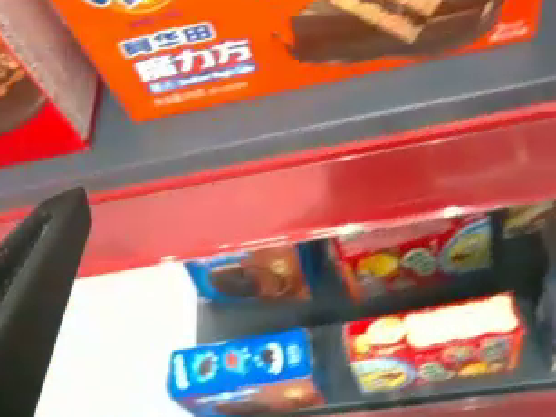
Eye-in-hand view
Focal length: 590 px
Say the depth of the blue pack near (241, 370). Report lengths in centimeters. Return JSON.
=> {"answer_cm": 52.3}
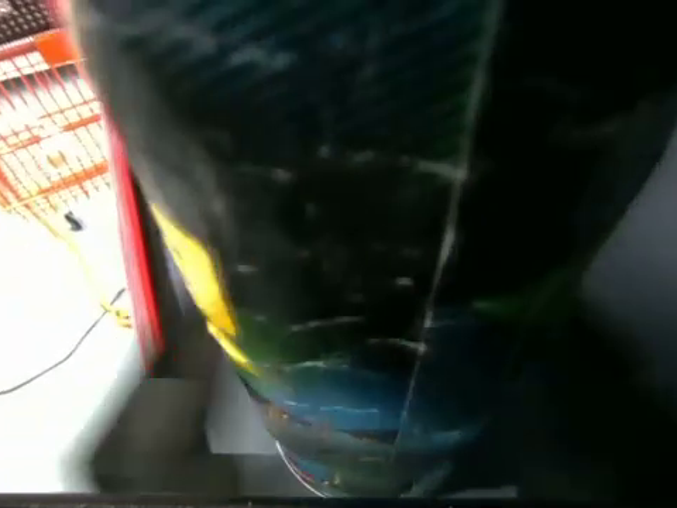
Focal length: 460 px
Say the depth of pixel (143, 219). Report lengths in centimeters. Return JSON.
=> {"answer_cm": 23.7}
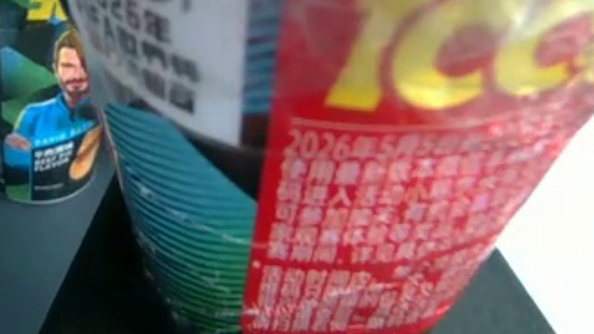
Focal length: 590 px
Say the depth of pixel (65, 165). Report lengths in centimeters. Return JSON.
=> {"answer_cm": 31.9}
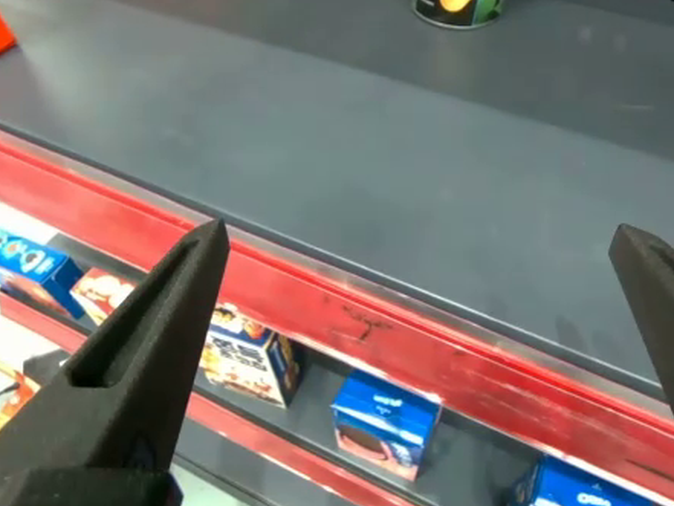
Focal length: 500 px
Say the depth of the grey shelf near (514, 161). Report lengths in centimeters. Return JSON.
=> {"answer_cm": 30.8}
